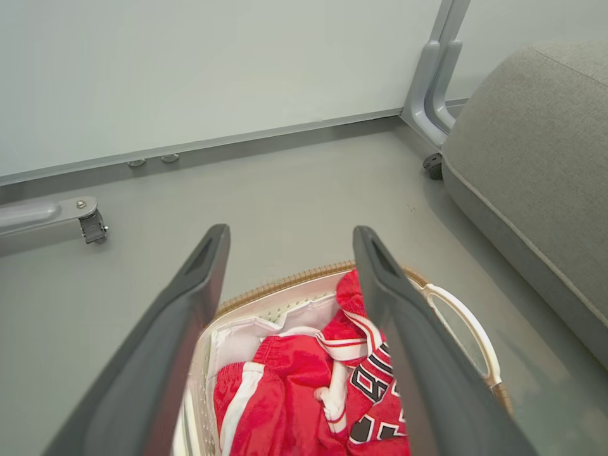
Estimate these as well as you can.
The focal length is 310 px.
(1) The shorts seen at column 268, row 392 and the surface at column 276, row 106: which one is nearer to the camera?
Solution: The shorts seen at column 268, row 392.
(2) Say the depth of the surface at column 121, row 67. Give it in inches.
Solution: 18.2 inches.
(3) From this vantage point, how far off is the surface at column 561, row 206? Give it in inches.
Solution: 16.7 inches.
(4) Does the surface at column 584, row 429 appear closer to the camera than the surface at column 588, row 33 in this picture?
Solution: Yes.
(5) Checking: how far is the surface at column 588, row 33 from the shorts seen at column 268, row 392? Give it in inches.
Solution: 46.5 inches.
